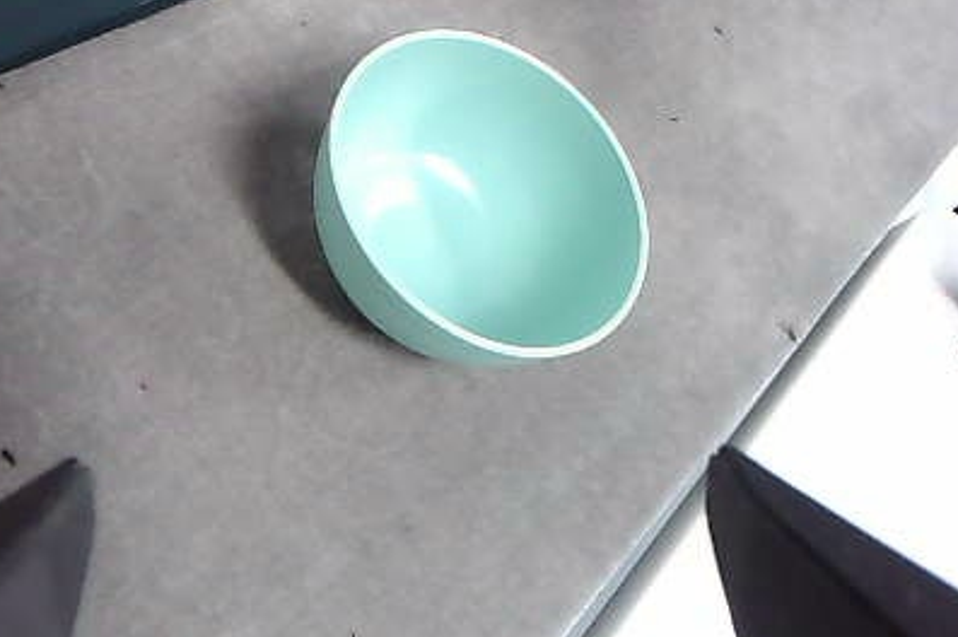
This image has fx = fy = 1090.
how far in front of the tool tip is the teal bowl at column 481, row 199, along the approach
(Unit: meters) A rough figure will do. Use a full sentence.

Along the gripper's pointing direction, the teal bowl lies ahead of the fingertips by 0.29 metres.

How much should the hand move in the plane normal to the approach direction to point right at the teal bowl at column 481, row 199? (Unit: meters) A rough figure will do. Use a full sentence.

In the gripper frame, pointing the fingers straight at the teal bowl at column 481, row 199 calls for a shift of 0.03 metres right and 0.07 metres down.

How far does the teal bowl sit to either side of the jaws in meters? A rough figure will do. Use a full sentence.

The sideways correction needed to align the end effector with the teal bowl is 0.03 metres right.

